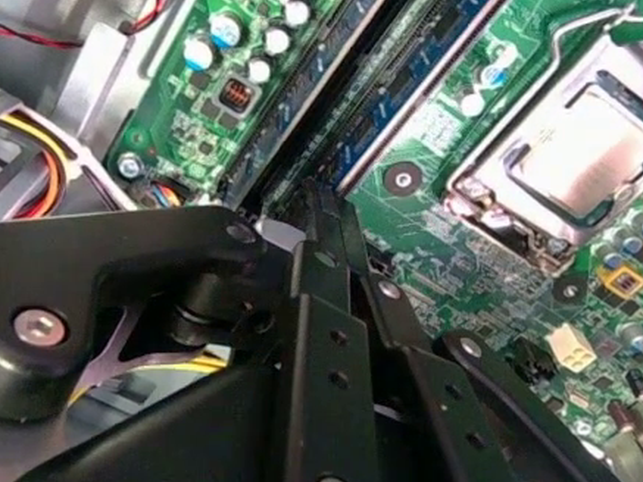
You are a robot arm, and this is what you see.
(1) is point (539, 388) closer than 10 centimeters to the camera
(yes/no)
Solution: No
(2) How far is point (515, 34) from me, looking through this camera? Tell me briefly.
Solution: 16.3 centimeters.
(3) Depth reading at the processor socket @ (581, 149)? Tell me briefly.
Solution: Looks like 17.6 centimeters.
(4) Compute the depth of point (578, 425) in camera coordinates. Tell me briefly.
Solution: Roughly 24.4 centimeters.
(5) Quick check: how far is point (218, 397) from the processor socket @ (581, 149)? Tell me briefly.
Solution: Somewhere around 14.0 centimeters.
